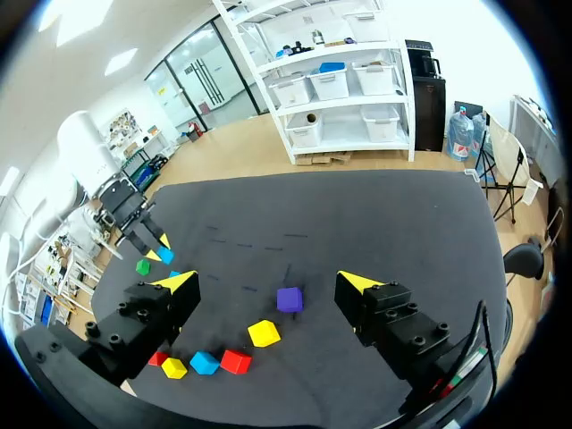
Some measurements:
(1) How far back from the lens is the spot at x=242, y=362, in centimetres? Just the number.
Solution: 19.3
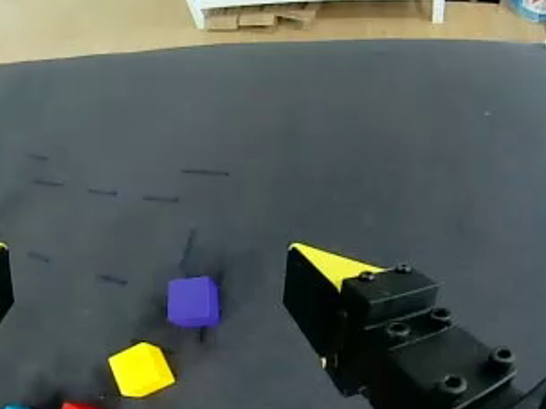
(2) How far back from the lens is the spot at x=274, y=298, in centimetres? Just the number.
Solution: 27.7
